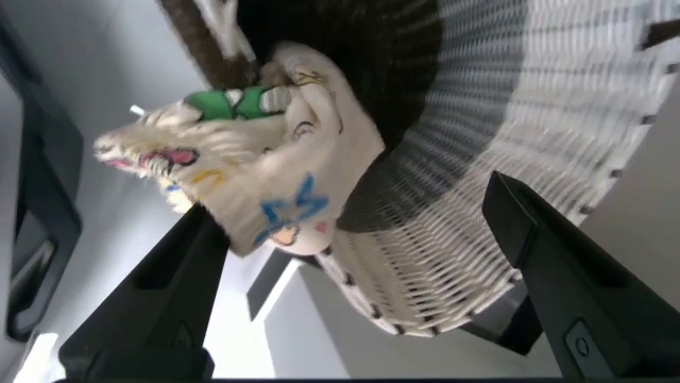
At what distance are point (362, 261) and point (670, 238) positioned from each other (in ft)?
2.30

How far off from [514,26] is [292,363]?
511 millimetres

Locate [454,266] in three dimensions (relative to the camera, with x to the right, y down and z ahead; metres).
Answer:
(0.112, 0.072, 0.325)

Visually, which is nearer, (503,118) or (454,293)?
(454,293)

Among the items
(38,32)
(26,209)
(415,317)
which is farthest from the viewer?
(38,32)

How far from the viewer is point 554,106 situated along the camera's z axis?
331 mm

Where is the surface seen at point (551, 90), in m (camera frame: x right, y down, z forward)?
(0.214, -0.098, 0.336)

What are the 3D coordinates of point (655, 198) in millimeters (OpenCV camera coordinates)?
(661, 16, 699)

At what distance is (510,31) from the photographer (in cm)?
37.9

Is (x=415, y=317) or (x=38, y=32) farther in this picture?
(x=38, y=32)

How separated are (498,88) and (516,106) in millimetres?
38

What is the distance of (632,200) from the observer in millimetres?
726

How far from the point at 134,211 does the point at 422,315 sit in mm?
520

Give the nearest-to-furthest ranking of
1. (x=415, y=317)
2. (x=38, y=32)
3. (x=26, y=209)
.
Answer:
(x=415, y=317) → (x=26, y=209) → (x=38, y=32)

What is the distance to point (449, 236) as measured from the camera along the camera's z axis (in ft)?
1.16

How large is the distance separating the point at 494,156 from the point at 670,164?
0.61 metres

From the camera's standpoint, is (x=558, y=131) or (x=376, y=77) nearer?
(x=558, y=131)

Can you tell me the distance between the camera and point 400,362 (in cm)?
49.6

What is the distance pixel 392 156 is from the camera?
1.711ft

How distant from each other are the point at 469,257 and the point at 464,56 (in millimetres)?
277

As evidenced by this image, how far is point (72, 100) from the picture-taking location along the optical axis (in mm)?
525

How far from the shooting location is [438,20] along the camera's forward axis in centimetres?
48.8

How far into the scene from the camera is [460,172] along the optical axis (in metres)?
0.40
